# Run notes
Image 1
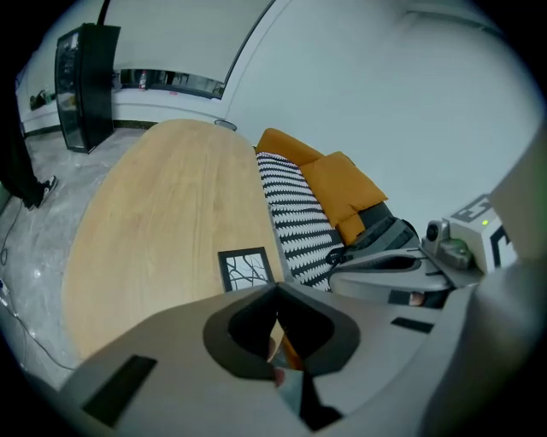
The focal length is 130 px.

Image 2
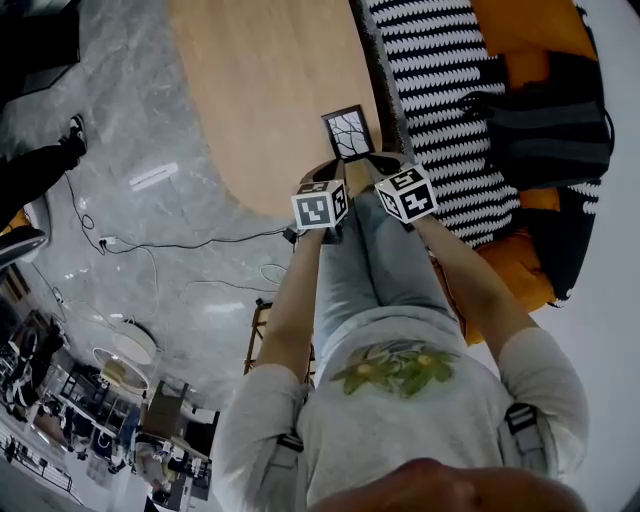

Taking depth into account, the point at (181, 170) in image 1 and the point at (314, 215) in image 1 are 0.566 meters apart.
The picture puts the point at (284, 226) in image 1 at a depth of 0.495 meters.
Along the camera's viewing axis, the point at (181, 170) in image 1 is 0.306 meters out.
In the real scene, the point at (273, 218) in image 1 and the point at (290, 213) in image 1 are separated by 0.076 meters, point to point.
